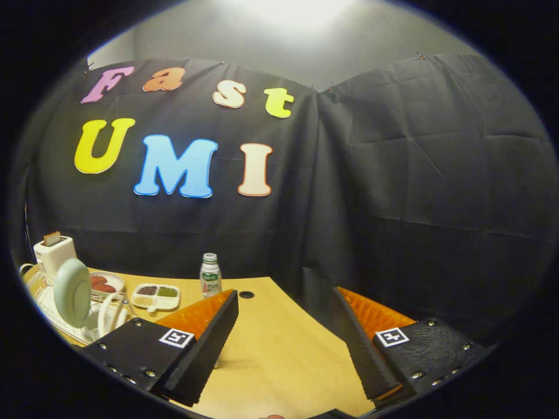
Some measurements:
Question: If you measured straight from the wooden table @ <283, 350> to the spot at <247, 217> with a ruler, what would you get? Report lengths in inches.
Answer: Close to 26.9 inches.

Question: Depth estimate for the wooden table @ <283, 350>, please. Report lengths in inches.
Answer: Looks like 12.2 inches.

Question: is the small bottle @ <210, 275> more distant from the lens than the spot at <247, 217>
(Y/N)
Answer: N.

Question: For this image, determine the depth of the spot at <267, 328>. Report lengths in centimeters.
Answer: Its depth is about 39.5 centimeters.

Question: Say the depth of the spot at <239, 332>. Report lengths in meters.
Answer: Roughly 0.365 meters from the viewpoint.

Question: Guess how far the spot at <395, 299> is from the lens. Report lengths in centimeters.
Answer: Estimated at 58.0 centimeters.

